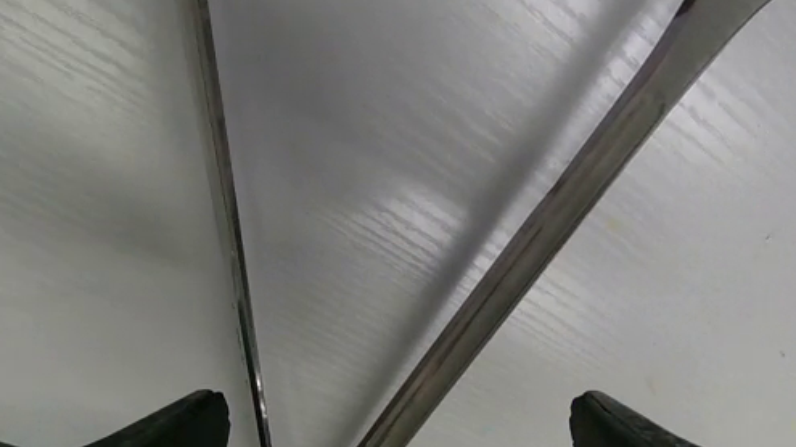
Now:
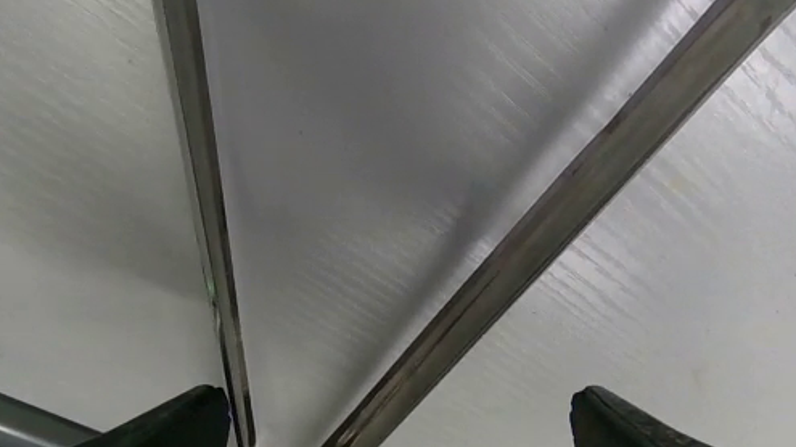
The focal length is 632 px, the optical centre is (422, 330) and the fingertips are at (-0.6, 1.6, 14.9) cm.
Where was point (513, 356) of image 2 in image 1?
[494, 381]
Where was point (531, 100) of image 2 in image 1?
[487, 170]
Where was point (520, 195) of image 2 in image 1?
[486, 249]
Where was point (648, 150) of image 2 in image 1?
[588, 204]
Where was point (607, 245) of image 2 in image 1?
[562, 281]
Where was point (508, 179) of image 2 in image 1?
[476, 237]
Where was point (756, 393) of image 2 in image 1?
[702, 394]
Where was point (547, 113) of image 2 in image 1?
[502, 179]
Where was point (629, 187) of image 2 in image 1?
[576, 233]
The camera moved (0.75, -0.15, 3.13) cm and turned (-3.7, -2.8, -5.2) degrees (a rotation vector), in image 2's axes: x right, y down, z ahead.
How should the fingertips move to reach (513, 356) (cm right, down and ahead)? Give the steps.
Same point in image 1: (494, 381)
Lens distortion: small
With the camera's turn undone = (494, 381) rotated by (3.7, 2.8, 5.2) degrees = (522, 348)
Parallax in x = 522 − 513 = 9 px, too small to triangulate
Depth by eye ≈ 18.6 cm
Right of the camera = (x − centre x) × depth / focal length = (513 − 422) × 18.6 / 632 = 2.7 cm
Down from the camera = (y − centre y) × depth / focal length = (356 − 330) × 18.6 / 632 = 0.8 cm
From the fingertips = (right, down, depth) − fingertips = (2.7, 0.8, 18.6) − (-0.6, 1.6, 14.9) = (3.3, -0.8, 3.7) cm
Between the fingers? no
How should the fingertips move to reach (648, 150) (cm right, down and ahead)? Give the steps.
Same point in image 1: (588, 204)
Lens distortion: small
With the camera's turn undone = (588, 204) rotated by (3.7, 2.8, 5.2) degrees = (637, 176)
Parallax in y = 176 − 150 = 26 px
Pixels from centre = 176 − 330 = -154 px
Depth = (focal length × move down − pixels from centre × move ahead) / parallax = (632 × (-0.15) − (-154) × 3.13) / 26 = (-94.8 − (-482.02)) / 26 = 387.22 / 26 = 14.9 cm
Right of the camera = (x − centre x) × depth / focal length = (648 − 422) × 14.9 / 632 = 5.3 cm
Down from the camera = (y − centre y) × depth / focal length = (150 − 330) × 14.9 / 632 = -4.2 cm
From the fingertips = (right, down, depth) − fingertips = (5.3, -4.2, 14.9) − (-0.6, 1.6, 14.9) = (5.9, -5.8, 0.0) cm
Between the fingers? no
